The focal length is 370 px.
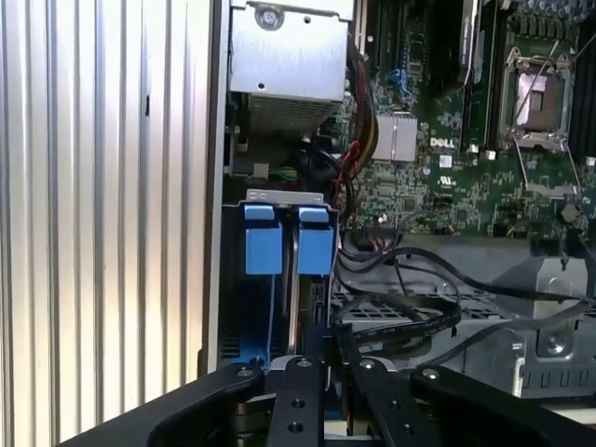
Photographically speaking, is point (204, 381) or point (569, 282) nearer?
point (204, 381)

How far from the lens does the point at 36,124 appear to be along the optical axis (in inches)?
12.70

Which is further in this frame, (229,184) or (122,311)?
(122,311)

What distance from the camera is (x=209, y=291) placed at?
0.20 meters

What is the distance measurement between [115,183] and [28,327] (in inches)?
6.00

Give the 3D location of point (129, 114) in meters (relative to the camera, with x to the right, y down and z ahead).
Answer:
(-0.154, -0.105, 0.336)

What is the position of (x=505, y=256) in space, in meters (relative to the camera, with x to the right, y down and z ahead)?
(0.228, 0.031, 0.401)

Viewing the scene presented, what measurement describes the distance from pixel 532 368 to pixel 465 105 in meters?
0.25

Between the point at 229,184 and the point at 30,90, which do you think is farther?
the point at 30,90

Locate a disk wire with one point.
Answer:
(389, 331)

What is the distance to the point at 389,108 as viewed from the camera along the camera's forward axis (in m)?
0.35

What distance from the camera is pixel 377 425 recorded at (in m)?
0.08

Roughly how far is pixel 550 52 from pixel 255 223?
14.68 inches

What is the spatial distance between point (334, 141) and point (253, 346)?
18.2 centimetres

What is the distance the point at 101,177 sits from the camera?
0.34 m

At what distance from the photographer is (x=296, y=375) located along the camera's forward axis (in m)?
0.10

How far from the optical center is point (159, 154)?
13.53 inches

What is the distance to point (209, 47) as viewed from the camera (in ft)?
1.13
